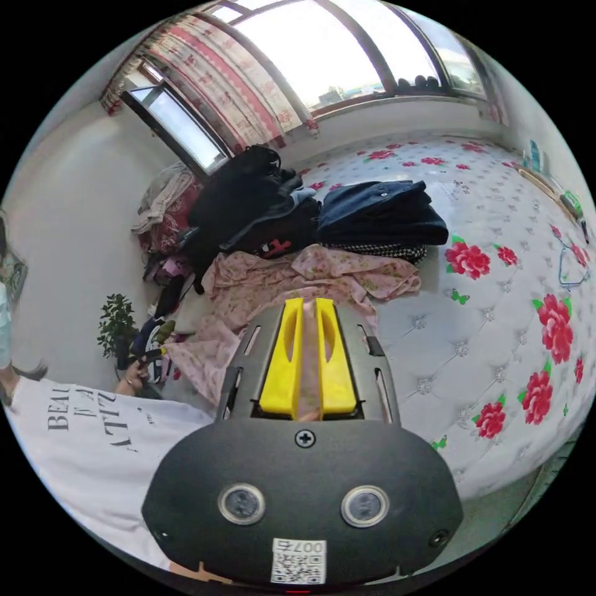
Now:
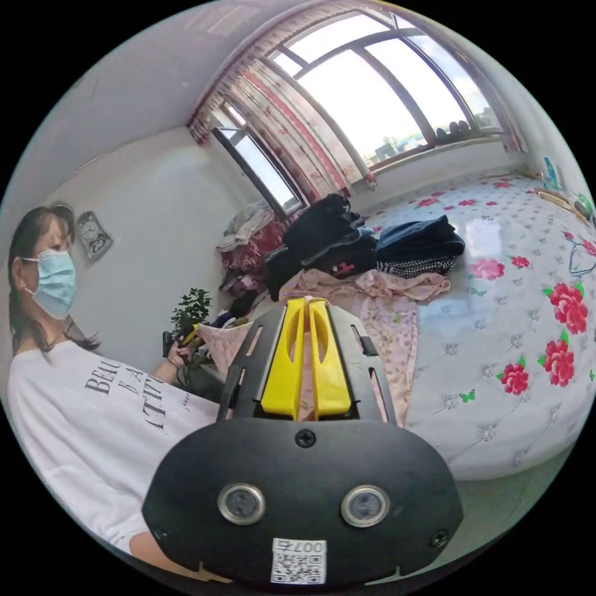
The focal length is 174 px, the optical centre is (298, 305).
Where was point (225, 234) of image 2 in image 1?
[139, 213]
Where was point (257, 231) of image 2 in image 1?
[173, 202]
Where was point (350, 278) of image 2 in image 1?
[285, 258]
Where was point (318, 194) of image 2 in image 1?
[246, 145]
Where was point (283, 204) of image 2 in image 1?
[204, 162]
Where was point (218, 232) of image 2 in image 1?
[132, 212]
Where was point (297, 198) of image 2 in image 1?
[221, 152]
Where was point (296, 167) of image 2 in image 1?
[219, 117]
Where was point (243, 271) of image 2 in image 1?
[163, 254]
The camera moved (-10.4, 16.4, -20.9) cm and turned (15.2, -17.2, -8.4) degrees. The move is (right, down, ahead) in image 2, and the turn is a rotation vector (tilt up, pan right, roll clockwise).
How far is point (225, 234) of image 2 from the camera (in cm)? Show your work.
Same point in image 1: (139, 213)
Lens distortion: too large to triangulate
Depth by eye ≈ 210.0 cm
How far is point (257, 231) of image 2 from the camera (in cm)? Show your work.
Same point in image 1: (173, 202)
Lens distortion: too large to triangulate
Depth by eye ≈ 181.1 cm
